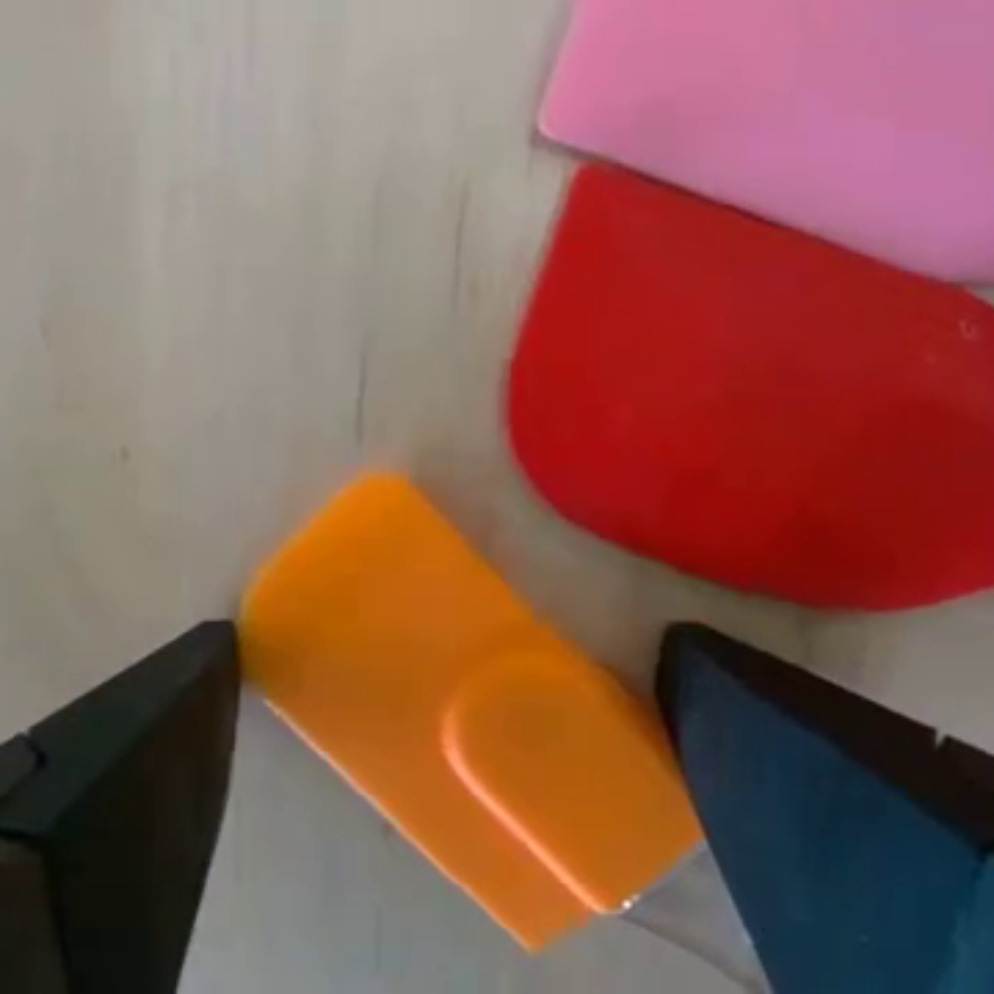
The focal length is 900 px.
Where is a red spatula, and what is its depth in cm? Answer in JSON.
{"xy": [793, 418], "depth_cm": 9.9}
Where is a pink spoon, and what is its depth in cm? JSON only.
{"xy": [970, 136], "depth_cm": 9.4}
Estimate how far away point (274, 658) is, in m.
0.106
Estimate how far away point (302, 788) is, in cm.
11.4
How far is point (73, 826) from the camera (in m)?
0.063
